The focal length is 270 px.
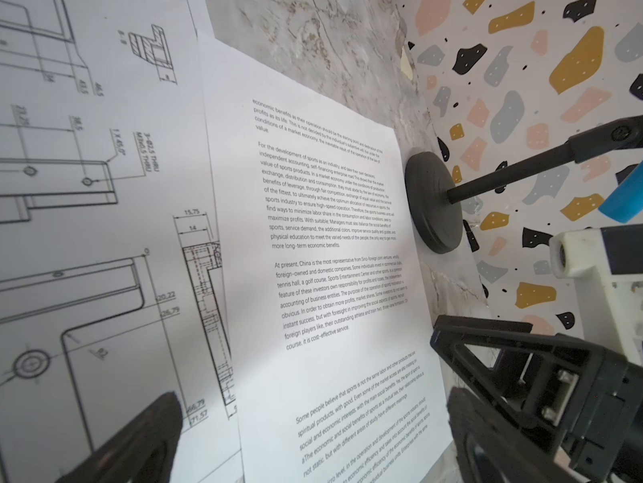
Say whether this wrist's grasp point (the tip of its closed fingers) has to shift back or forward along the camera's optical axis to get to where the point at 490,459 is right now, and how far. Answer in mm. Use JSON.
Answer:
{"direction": "back", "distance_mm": 22}

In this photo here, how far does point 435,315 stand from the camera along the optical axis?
0.915 feet

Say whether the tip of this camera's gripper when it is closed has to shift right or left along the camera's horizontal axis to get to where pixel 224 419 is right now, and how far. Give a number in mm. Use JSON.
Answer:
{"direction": "left", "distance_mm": 41}

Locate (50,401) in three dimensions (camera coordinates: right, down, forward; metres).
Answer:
(-0.089, 0.049, 0.083)

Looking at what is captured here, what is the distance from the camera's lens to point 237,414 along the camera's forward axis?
4.80 inches

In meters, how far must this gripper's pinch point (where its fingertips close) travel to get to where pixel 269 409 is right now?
0.054

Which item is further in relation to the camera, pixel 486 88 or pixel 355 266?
pixel 486 88

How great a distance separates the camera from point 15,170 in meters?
0.091

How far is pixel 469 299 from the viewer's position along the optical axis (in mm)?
349

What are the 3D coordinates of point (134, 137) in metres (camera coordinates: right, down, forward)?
(-0.083, -0.043, 0.119)

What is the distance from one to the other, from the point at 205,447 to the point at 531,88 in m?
0.497

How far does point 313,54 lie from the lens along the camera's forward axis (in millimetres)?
229

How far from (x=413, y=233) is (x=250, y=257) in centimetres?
19.2

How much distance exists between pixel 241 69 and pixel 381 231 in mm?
155

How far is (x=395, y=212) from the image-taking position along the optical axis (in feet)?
0.869

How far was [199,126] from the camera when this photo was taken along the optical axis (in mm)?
142

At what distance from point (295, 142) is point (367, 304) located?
122 millimetres

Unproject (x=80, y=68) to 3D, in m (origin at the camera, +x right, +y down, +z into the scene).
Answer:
(-0.099, -0.067, 0.112)

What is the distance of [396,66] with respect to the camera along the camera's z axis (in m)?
0.349

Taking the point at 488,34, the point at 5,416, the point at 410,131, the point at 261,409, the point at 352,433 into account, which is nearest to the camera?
the point at 5,416

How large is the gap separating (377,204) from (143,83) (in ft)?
0.603

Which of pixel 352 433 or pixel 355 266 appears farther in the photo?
pixel 355 266

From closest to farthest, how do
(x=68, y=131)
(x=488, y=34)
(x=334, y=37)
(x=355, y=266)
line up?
(x=68, y=131) → (x=355, y=266) → (x=334, y=37) → (x=488, y=34)

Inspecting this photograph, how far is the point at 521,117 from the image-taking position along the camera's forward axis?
1.258ft

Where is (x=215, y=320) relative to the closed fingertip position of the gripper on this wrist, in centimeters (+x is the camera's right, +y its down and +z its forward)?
(-4.7, -2.0, 3.3)

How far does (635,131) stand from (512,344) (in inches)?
7.38
